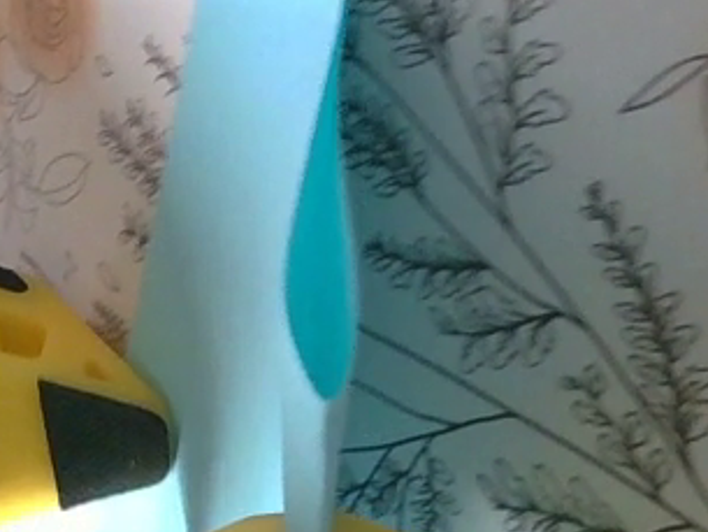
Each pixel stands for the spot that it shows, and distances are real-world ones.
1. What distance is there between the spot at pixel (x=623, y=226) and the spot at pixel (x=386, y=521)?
A string stretched from the spot at pixel (x=623, y=226) to the spot at pixel (x=386, y=521) would measure 5.4 centimetres.
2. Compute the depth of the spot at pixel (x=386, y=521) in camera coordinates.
The camera's distance to the spot at pixel (x=386, y=521) comes out to 12.0 centimetres.
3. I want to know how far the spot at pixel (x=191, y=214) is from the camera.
The image puts the spot at pixel (x=191, y=214) at a depth of 13.2 centimetres.
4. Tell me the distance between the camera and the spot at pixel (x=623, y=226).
The spot at pixel (x=623, y=226) sits 8.6 centimetres from the camera.
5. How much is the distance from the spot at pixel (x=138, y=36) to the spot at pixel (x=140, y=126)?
In the real scene, the spot at pixel (x=138, y=36) and the spot at pixel (x=140, y=126) are separated by 1.4 centimetres, point to point.
